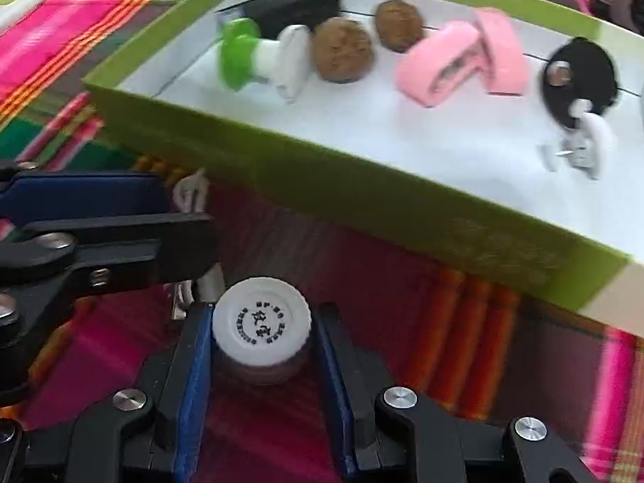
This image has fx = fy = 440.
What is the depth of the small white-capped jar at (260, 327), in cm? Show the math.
Real size ≈ 3.0 cm
Edges: (252, 383), (269, 277)
Size in the image = √((269 − 252)² + (383 − 277)²) = 107 px
Distance = focal length × real size / size in the image = 440 × 3.0 / 107 = 12.3 cm
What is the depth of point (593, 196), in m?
0.134
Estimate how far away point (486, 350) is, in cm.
11.3
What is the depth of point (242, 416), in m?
0.114
